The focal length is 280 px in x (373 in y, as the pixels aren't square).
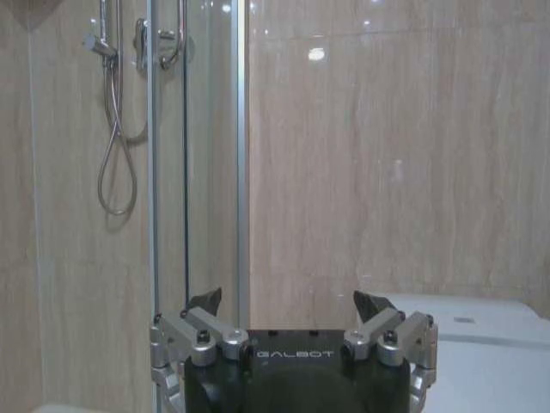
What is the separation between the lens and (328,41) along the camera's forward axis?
91.8cm

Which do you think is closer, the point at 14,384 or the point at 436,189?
the point at 436,189

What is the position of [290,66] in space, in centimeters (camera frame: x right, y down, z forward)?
(4.6, -36.5, 94.4)

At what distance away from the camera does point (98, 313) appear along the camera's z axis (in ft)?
3.41

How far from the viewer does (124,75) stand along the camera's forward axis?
100.1cm

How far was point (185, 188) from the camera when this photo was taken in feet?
2.11

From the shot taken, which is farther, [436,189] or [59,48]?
[59,48]

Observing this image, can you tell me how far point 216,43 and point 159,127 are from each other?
336mm

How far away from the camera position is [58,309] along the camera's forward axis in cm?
106.3

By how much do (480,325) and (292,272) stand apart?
0.52 metres

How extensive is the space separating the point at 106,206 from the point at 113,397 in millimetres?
532

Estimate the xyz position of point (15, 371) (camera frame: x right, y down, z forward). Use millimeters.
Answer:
(-963, 445, 1029)

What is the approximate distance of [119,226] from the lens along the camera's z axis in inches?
40.40

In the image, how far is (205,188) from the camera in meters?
0.77

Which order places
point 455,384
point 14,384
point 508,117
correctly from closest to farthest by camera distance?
point 455,384
point 508,117
point 14,384

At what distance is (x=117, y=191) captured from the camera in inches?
40.42

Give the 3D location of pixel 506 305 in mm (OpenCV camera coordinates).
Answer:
(607, 189, 729)

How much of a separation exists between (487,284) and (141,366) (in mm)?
1189

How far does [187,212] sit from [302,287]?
46.2 cm

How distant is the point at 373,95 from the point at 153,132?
667 mm

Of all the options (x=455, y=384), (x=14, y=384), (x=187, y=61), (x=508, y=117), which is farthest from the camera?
(x=14, y=384)

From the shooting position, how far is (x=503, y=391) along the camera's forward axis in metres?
0.52

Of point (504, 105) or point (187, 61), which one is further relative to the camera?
point (504, 105)
